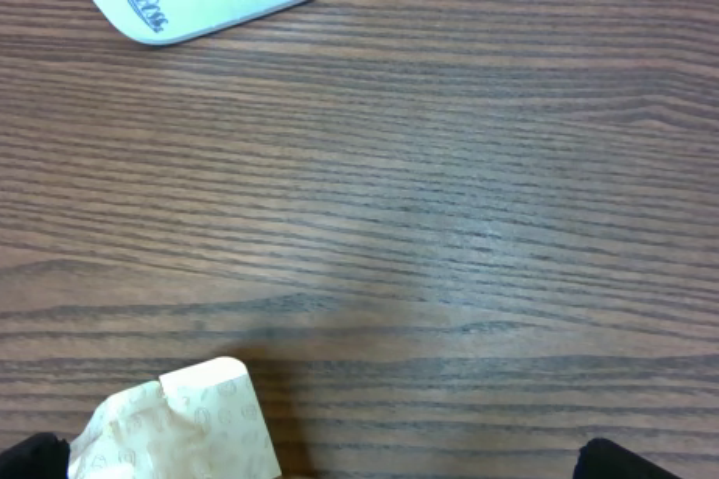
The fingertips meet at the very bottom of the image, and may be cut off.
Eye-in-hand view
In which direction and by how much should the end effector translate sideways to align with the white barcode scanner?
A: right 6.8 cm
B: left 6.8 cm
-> B
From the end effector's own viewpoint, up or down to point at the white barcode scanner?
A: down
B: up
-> B
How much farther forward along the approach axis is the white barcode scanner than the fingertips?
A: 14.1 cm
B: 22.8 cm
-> A
